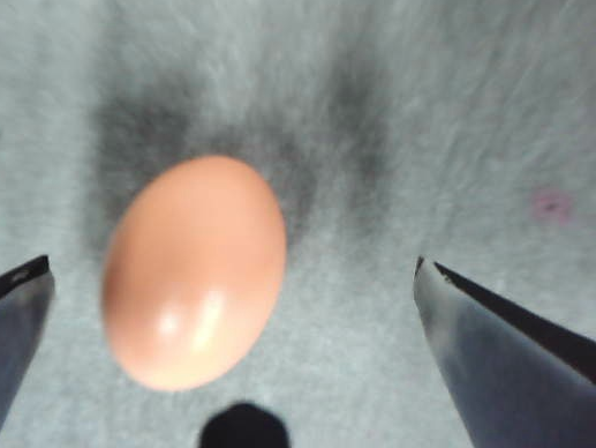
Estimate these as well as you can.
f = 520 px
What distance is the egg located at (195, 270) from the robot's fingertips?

roughly 0.019 m

